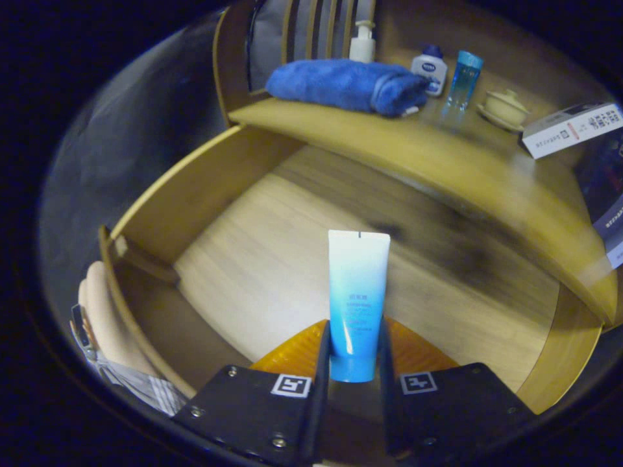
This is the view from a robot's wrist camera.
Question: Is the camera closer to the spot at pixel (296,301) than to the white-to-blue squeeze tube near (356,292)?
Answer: no

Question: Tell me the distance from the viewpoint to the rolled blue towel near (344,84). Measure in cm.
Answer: 13.9 centimeters

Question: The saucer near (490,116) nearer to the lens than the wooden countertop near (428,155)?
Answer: no

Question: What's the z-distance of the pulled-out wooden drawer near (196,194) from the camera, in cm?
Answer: 22.3 centimeters

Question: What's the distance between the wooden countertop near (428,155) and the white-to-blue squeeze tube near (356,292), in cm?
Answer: 11.4 centimeters

